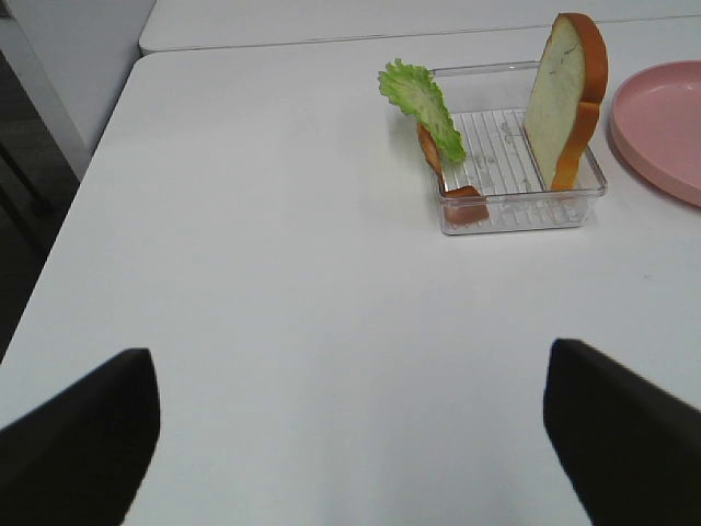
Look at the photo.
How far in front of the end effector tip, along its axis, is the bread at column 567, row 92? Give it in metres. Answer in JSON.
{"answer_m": 0.349}
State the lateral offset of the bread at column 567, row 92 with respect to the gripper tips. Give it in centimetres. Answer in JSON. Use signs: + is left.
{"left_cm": -18.2}
